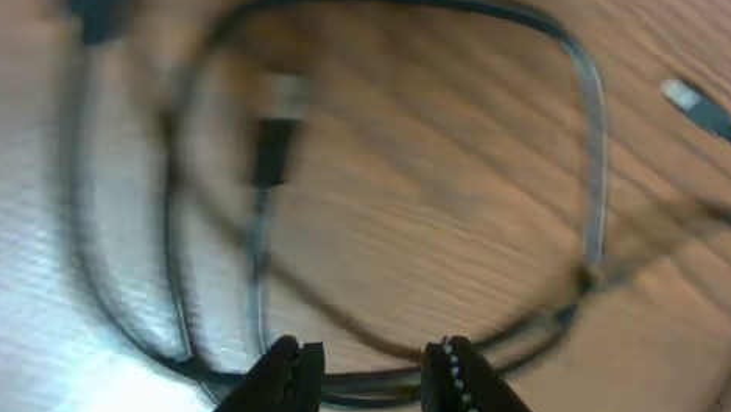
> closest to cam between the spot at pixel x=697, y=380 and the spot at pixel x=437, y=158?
spot at pixel x=437, y=158
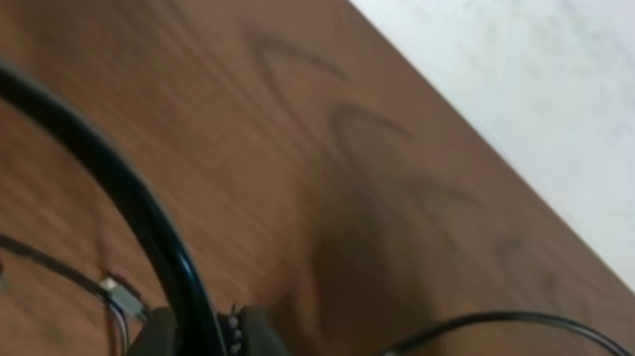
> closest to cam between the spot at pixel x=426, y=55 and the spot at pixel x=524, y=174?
spot at pixel x=426, y=55
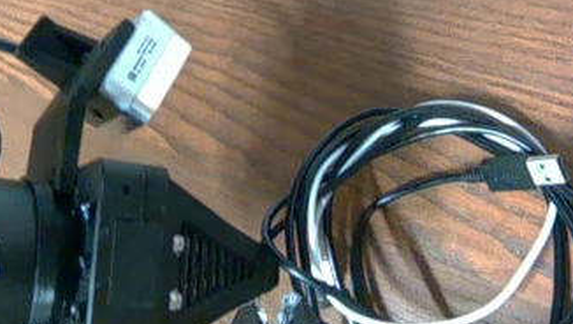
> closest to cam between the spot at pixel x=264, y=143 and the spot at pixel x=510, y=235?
spot at pixel x=510, y=235
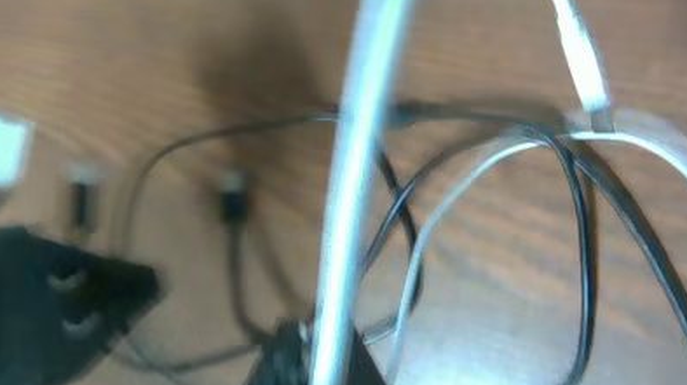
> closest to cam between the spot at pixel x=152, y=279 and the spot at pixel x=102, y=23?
spot at pixel x=152, y=279
